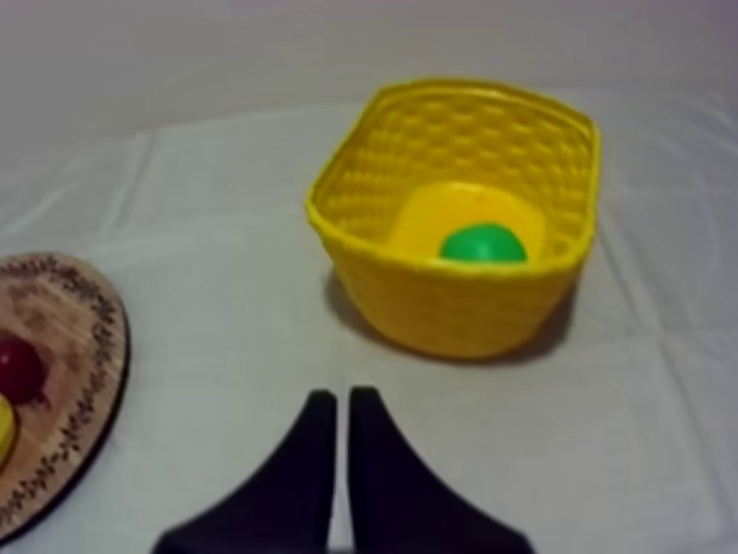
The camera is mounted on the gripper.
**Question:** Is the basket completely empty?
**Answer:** No, something is inside it

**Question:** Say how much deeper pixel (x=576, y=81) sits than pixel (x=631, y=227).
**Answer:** 6.7 in.

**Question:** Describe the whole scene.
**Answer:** A yellow woven-look basket holding a rounded green object sits on a white cloth. At the left edge is part of a round wooden board with a dark decorative border, carrying a red object and a yellow object. The dark tips of a gripper reach in from the bottom.

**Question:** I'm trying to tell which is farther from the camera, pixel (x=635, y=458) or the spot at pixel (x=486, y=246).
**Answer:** The spot at pixel (x=486, y=246).

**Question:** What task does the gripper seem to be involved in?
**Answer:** Moving objects between board and basket

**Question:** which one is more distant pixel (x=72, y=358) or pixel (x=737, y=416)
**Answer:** Pixel (x=72, y=358).

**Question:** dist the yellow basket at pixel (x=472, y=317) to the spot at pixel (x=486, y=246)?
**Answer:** 2.6 in.

